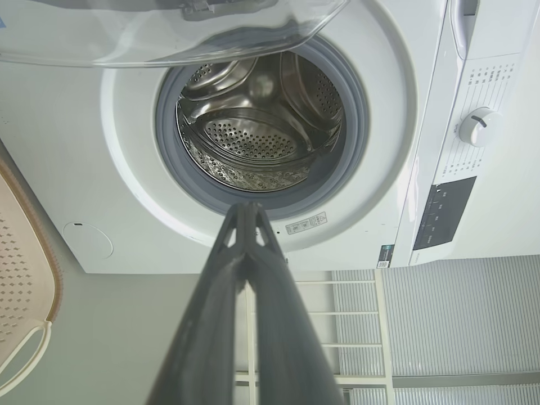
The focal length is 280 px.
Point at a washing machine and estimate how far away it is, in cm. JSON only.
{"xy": [301, 138], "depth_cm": 84.6}
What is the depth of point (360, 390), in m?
1.77
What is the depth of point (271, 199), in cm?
55.5
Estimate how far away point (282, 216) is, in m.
0.55
